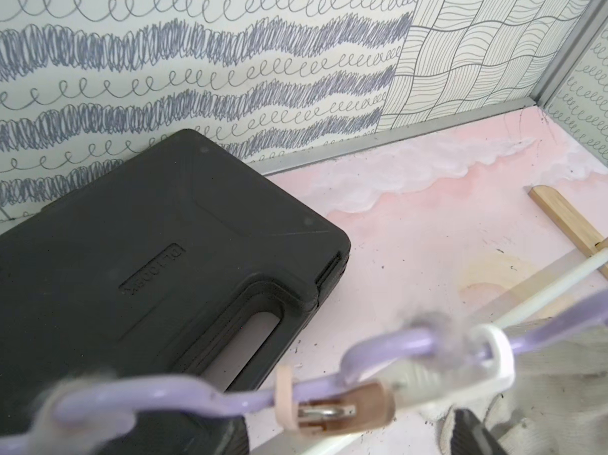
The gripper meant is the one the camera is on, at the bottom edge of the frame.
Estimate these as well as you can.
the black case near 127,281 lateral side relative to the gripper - left
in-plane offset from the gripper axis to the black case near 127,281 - left by 14.2 centimeters, down by 3.1 centimeters
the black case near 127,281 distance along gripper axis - 11.9 centimeters
